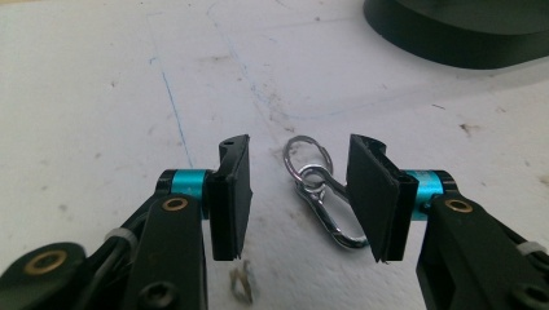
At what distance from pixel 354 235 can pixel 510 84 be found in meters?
0.192

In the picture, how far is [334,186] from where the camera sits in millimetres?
143

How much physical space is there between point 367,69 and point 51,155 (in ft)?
0.694

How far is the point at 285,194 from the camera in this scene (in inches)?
5.64

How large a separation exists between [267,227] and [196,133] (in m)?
0.071

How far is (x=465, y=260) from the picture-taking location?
0.055 meters

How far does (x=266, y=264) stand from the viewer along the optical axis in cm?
12.1

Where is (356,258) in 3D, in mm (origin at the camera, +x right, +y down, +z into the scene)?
(37, 47, 125)

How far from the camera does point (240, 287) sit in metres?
0.115

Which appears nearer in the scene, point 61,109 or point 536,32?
point 61,109

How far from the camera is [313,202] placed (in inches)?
5.42

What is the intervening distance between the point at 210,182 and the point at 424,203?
6.0 cm

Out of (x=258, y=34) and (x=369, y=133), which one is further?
(x=258, y=34)

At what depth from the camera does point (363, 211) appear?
0.097 meters

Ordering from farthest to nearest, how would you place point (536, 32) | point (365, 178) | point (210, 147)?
point (536, 32) → point (210, 147) → point (365, 178)

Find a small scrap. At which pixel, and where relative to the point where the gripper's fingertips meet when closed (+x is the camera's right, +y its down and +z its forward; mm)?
(240, 284), offset (-24, 46, 2)

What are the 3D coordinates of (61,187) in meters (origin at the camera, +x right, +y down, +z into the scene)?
(-0.105, 0.016, 0.137)

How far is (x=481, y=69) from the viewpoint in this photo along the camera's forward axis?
0.225 meters
